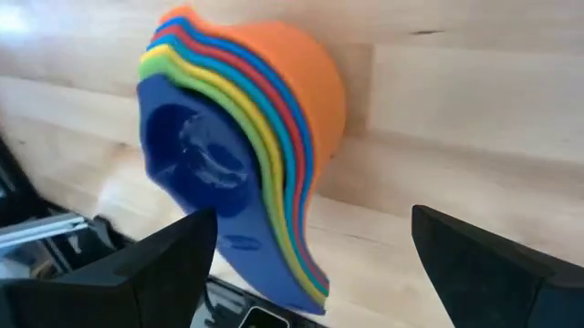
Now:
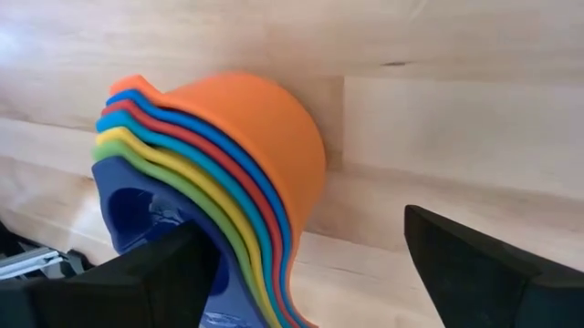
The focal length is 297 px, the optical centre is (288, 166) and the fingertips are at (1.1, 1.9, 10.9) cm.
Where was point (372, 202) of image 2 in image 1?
[390, 168]
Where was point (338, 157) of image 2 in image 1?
[361, 123]
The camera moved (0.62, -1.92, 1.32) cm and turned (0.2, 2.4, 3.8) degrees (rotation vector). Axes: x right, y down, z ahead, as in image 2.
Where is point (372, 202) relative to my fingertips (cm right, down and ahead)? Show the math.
In image 1: (390, 168)
Lens distortion: small
Corrected for the turn = (390, 168) rotated by (-0.2, -2.4, -3.8) degrees = (376, 163)
Disparity in y = 163 - 202 = -39 px
Pixels from centre = 163 - 166 = -3 px
Depth = (focal length · move down - pixels from centre · move ahead) / disparity = (297 · (-1.92) - (-3) · 1.32) / (-39) = (-570.24 - (-3.96)) / (-39) = -566.28 / (-39) = 14.5 cm
Right of the camera = (x - centre x) · depth / focal length = (372 - 288) · 14.5 / 297 = 4.1 cm
Down from the camera = (y - centre y) · depth / focal length = (202 - 166) · 14.5 / 297 = 1.8 cm
From the fingertips = (right, down, depth) - fingertips = (4.1, 1.8, 14.5) - (1.1, 1.9, 10.9) = (3.0, -0.1, 3.6) cm
Between the fingers? no
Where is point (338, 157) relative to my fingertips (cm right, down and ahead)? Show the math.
In image 1: (361, 123)
Lens distortion: small
Corrected for the turn = (361, 123) rotated by (-0.2, -2.4, -3.8) degrees = (345, 120)
Disparity in y = 120 - 157 = -37 px
Pixels from centre = 120 - 166 = -46 px
Depth = (focal length · move down - pixels from centre · move ahead) / disparity = (297 · (-1.92) - (-46) · 1.32) / (-37) = (-570.24 - (-60.72)) / (-37) = -509.52 / (-37) = 13.8 cm
Right of the camera = (x - centre x) · depth / focal length = (338 - 288) · 13.8 / 297 = 2.3 cm
Down from the camera = (y - centre y) · depth / focal length = (157 - 166) · 13.8 / 297 = -0.4 cm
From the fingertips = (right, down, depth) - fingertips = (2.3, -0.4, 13.8) - (1.1, 1.9, 10.9) = (1.2, -2.3, 2.9) cm
Between the fingers? no
